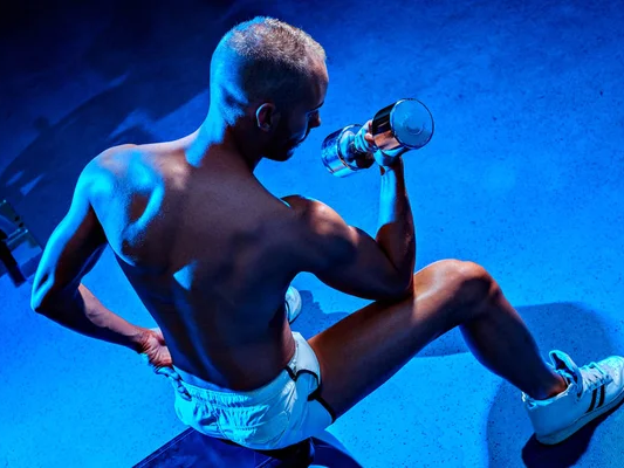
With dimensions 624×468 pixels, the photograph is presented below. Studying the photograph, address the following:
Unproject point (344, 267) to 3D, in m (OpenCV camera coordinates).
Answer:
(0.06, 0.06, 1.28)

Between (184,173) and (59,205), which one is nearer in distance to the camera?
(184,173)

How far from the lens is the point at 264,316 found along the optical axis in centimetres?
128

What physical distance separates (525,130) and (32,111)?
2.63m

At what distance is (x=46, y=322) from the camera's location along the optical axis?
8.32ft

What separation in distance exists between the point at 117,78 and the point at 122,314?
1.68 metres

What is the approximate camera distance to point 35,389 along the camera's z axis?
2281mm

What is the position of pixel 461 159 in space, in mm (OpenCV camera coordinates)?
(562, -279, 2470)

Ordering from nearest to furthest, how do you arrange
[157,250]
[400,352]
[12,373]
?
[157,250] < [400,352] < [12,373]

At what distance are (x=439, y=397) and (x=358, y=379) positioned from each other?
51 centimetres

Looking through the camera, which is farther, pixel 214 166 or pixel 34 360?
pixel 34 360

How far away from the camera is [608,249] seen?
1.99 metres

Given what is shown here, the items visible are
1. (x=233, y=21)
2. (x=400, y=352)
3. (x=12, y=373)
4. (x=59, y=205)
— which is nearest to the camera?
(x=400, y=352)

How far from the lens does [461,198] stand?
92.1 inches

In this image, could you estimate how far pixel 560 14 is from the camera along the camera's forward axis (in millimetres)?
2863

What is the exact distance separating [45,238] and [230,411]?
185 centimetres

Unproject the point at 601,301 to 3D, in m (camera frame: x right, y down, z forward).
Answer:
(0.82, 0.19, 1.87)

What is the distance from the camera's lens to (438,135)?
2.59 metres

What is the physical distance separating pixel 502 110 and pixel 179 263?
1.76m

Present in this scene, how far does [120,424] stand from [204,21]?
2450 millimetres

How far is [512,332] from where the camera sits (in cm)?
150

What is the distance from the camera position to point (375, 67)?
3.04 meters
